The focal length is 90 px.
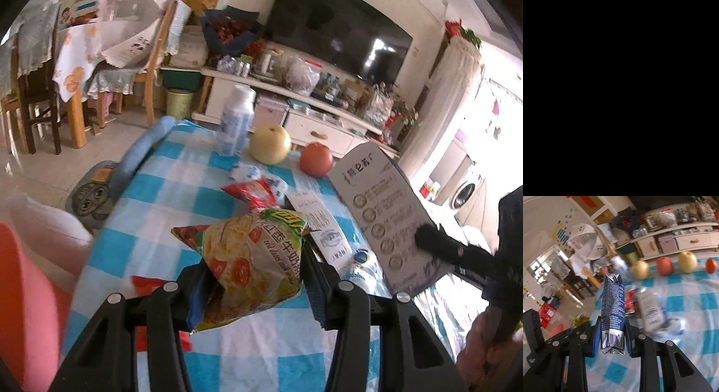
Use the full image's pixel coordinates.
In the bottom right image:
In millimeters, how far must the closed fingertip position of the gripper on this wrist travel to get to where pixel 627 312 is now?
159

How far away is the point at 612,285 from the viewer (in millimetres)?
137

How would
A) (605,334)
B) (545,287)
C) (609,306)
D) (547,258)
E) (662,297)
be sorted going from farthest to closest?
1. (547,258)
2. (545,287)
3. (662,297)
4. (609,306)
5. (605,334)

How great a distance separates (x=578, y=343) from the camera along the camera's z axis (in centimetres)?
6.1

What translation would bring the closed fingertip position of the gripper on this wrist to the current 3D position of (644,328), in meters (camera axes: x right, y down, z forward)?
(0.069, 0.048, 0.092)

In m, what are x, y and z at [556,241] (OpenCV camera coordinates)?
(-1.851, -1.586, 1.918)

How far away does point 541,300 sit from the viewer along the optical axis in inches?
93.21

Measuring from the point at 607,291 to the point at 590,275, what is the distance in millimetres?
1389

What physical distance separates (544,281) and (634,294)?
12.292ft

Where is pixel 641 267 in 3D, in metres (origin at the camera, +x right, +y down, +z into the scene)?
(0.083, -0.107, 0.360)

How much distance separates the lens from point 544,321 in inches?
81.96

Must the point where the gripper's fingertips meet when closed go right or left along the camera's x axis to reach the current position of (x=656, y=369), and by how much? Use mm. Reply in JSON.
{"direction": "right", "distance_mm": 32}

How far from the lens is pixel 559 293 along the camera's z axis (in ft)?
9.78

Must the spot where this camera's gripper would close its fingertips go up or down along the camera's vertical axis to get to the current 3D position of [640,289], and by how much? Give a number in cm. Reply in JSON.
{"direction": "up", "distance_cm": 5.4}

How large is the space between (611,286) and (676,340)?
18.0cm

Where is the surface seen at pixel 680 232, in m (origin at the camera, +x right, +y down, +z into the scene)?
(0.813, -0.811, 0.836)

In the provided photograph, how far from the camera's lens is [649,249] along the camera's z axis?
118.7 centimetres

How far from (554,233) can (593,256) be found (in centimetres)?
195.1

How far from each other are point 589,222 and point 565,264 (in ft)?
3.45

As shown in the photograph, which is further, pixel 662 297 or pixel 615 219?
pixel 615 219

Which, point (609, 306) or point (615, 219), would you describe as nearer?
point (609, 306)

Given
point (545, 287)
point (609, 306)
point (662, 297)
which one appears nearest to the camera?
point (609, 306)

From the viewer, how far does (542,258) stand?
3007mm

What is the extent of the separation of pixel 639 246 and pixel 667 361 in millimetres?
1404

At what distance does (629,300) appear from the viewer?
30.8 centimetres

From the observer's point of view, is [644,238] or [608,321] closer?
[608,321]

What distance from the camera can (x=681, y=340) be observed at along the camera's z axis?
16.0cm
